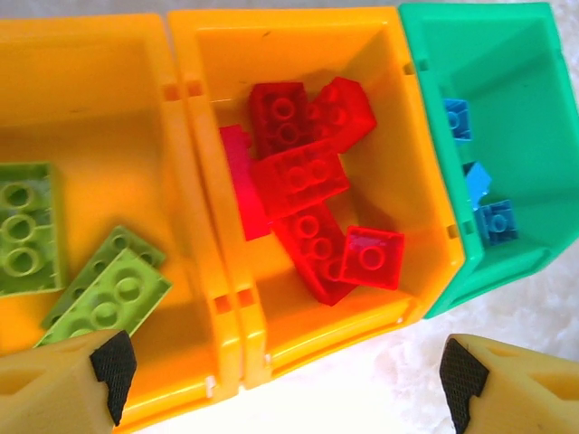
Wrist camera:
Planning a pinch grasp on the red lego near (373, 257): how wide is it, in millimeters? 32 mm
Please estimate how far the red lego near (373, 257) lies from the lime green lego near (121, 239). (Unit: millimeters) 140 mm
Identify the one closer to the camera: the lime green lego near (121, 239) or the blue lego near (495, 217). the lime green lego
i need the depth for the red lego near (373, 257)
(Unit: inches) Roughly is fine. 8 in
